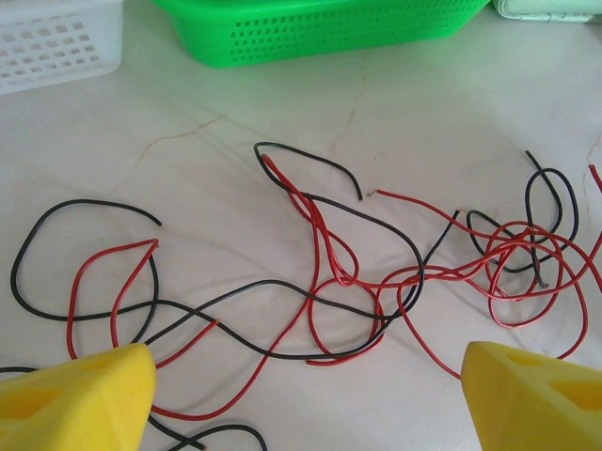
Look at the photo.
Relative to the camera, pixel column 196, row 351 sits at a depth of 0.265 meters.
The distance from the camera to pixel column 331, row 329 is 0.287 meters.
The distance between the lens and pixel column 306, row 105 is 0.351 meters.
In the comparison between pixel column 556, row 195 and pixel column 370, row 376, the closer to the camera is pixel column 370, row 376.
